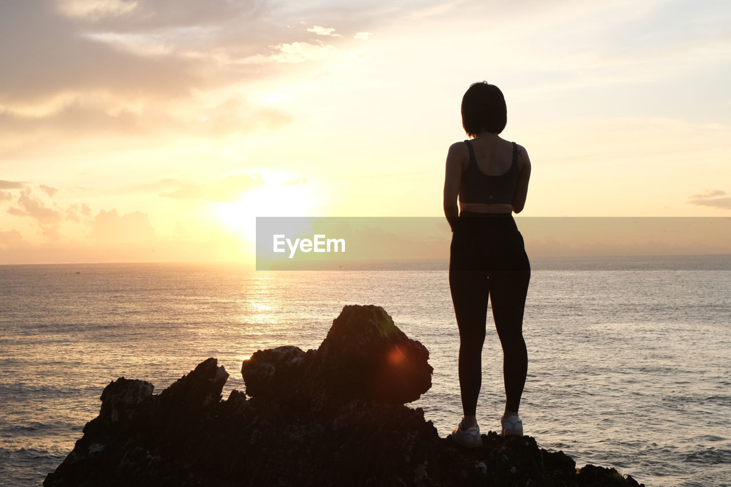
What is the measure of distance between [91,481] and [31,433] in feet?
116

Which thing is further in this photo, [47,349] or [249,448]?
[47,349]

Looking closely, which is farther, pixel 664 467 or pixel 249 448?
pixel 664 467

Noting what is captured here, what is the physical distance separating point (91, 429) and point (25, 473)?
90.1 ft

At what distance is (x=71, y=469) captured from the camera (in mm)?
8508

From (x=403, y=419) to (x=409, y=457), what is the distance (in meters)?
0.48

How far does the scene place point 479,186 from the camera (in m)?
6.12

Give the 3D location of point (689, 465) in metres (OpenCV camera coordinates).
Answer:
(17.64, 12.09, 32.88)

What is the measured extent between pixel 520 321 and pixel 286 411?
143 inches

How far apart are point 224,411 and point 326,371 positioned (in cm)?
174

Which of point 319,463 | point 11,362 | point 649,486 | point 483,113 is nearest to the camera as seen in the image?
point 483,113

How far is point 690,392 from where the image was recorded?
4903 cm

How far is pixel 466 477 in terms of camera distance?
6.70m

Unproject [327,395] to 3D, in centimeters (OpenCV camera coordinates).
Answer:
(-49, 198, 786)

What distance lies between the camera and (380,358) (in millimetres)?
7875

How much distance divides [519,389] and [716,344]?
76909 millimetres

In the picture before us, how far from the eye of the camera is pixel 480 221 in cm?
617

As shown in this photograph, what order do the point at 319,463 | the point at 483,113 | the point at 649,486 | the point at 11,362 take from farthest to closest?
the point at 11,362
the point at 649,486
the point at 319,463
the point at 483,113

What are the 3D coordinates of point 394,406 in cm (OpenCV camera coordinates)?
(36, 203, 749)

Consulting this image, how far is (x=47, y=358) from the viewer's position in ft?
219

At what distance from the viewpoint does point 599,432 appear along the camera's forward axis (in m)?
38.4

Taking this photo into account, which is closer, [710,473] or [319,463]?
[319,463]

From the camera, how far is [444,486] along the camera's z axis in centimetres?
666
